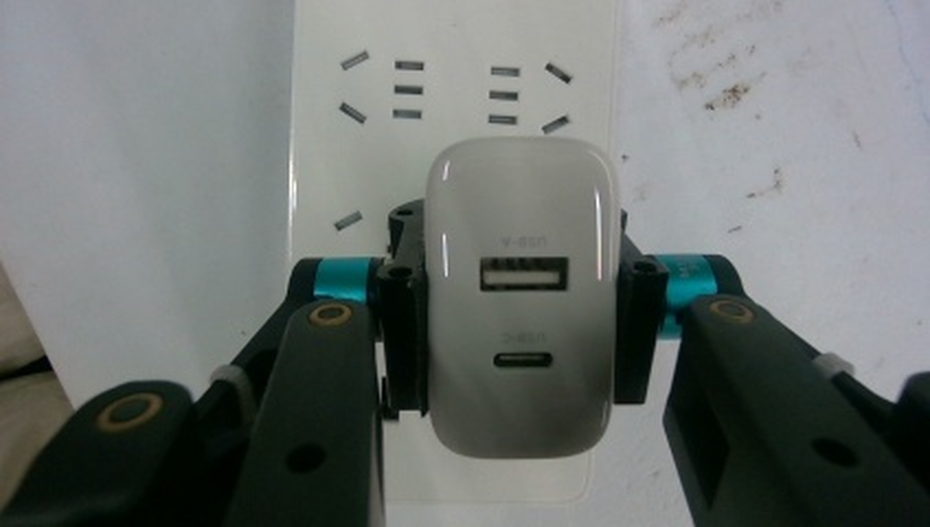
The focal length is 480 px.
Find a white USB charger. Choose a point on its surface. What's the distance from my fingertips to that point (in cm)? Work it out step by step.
Where the fingertips would meet: pixel (502, 290), depth: about 11.2 cm
White USB charger: pixel (518, 297), depth: about 8.8 cm
Forward = object depth - fingertip depth = 8.8 - 11.2 = -2.4 cm
Right of the fingertips: about 0.1 cm
Down from the fingertips: about 0.0 cm
Distance = sqrt(forward^2 + right^2 + down^2) = sqrt((-2.4)^2 + 0.1^2 + 0.0^2) = 2.4 cm
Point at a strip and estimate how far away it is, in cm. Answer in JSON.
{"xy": [330, 141], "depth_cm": 12.5}
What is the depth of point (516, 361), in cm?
9.0
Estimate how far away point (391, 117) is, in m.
0.126
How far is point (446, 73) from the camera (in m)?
0.125
